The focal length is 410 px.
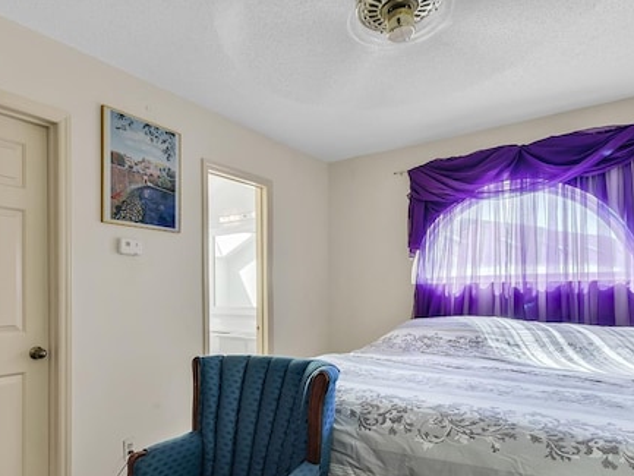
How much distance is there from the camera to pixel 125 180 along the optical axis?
2251 millimetres

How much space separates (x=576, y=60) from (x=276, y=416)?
242cm

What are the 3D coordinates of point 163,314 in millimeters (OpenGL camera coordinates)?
(-938, -465, -2392)

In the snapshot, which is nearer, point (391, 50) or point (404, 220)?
point (391, 50)

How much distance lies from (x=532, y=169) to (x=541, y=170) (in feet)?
0.20

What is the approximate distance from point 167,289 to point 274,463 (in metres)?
1.33

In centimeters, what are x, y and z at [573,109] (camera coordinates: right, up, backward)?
(178, 89, -308)

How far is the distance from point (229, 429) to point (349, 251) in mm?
2535

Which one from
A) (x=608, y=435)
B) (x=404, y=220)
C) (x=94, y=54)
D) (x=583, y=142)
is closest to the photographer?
(x=608, y=435)

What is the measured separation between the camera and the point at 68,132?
2.01 m

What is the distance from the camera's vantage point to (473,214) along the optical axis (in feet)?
11.0

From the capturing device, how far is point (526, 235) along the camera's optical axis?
313 centimetres

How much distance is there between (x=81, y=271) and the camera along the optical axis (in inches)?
78.5

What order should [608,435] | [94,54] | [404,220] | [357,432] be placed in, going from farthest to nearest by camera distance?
[404,220] > [94,54] > [357,432] > [608,435]

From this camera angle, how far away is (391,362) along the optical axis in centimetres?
236

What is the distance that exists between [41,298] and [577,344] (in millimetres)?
2953

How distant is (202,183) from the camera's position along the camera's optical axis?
272cm

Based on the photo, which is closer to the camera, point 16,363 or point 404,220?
point 16,363

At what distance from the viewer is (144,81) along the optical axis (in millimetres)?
2422

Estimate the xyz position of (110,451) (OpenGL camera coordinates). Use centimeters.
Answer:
(-110, -113, -202)

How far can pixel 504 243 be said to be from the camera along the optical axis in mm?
3196

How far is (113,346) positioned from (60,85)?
1362 mm

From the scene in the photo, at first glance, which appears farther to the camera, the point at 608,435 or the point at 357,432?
the point at 357,432
